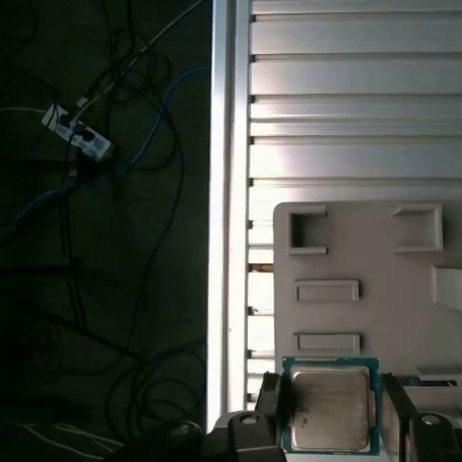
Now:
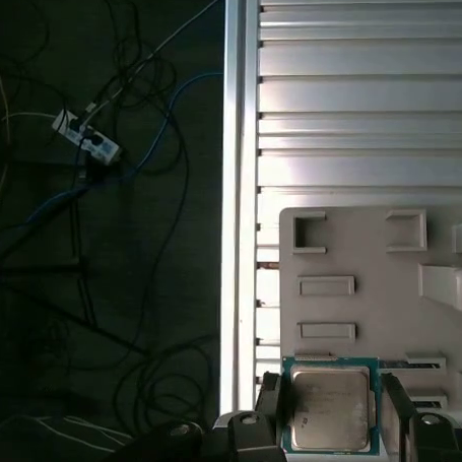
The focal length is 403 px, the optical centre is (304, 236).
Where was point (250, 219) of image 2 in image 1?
[240, 216]
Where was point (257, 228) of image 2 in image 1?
[249, 226]
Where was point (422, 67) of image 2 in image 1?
[435, 44]
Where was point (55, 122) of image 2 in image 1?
[45, 117]
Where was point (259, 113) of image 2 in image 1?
[251, 96]
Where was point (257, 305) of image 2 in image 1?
[249, 312]
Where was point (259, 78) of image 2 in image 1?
[251, 57]
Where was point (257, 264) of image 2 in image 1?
[249, 266]
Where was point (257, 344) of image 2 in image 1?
[248, 357]
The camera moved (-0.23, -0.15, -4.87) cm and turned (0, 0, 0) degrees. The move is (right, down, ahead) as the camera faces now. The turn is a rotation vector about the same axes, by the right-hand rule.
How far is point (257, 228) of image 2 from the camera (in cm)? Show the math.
Same point in image 1: (249, 226)
Lens distortion: small
With the camera's turn undone = (249, 226) rotated by (0, 0, 0) degrees = (249, 226)
Parallax in x = 249 − 257 = -8 px, too small to triangulate
Estimated depth ≈ 42.6 cm
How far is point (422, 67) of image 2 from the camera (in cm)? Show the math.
Same point in image 1: (435, 44)
Lens distortion: small
With the camera's turn undone = (435, 44) rotated by (0, 0, 0) degrees = (435, 44)
Parallax in y = 44 − 67 = -23 px
Pixels from centre = 44 − 236 = -192 px
Depth = (focal length × move down − pixels from centre × move ahead) ÷ parallax = (403 × (-0.15) − (-192) × (-4.87)) ÷ (-23) = (-60.45 − 935.04) ÷ (-23) = -995.49 ÷ (-23) = 43.3 cm
